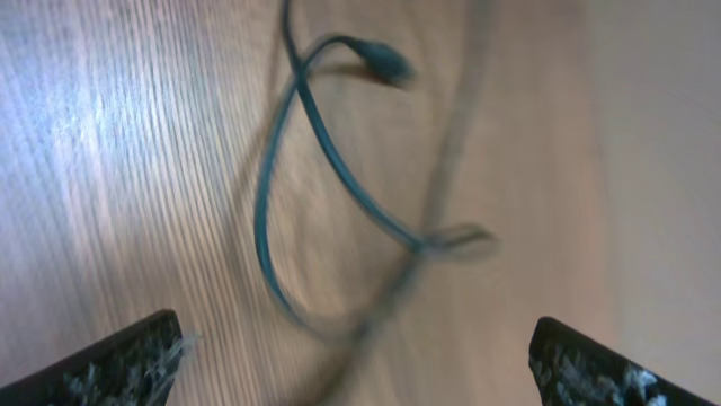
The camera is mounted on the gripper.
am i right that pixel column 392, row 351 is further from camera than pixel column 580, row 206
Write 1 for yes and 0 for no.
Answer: 0
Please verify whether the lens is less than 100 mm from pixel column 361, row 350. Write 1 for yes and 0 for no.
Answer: 0
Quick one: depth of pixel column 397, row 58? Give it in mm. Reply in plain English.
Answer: The camera is 213 mm from pixel column 397, row 58.
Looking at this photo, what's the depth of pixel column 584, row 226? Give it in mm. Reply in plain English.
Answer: That's 330 mm.
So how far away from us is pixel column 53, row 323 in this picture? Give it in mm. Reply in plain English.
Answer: Estimated at 126 mm.
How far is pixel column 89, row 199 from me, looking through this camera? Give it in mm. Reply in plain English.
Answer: Depth: 132 mm.
